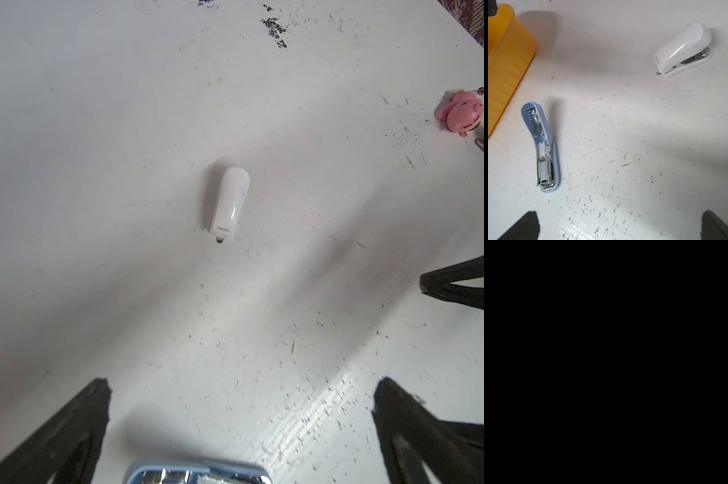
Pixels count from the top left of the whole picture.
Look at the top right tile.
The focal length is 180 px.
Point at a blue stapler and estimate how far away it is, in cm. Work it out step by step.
Pixel: (542, 148)
Edges: (531, 101), (552, 191)
Size in pixels = sqrt((552 - 531)^2 + (191 - 101)^2) = 92 px
Actual size: about 11.1 cm
Depth = focal length * actual size / size in pixels = 180 * 11.1 / 92 = 21.7 cm
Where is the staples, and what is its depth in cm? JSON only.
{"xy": [546, 171], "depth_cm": 22.0}
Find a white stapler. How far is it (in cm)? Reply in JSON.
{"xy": [683, 49], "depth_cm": 18.5}
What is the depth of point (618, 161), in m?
0.21
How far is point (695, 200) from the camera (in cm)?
16.5
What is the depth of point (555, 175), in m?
0.23
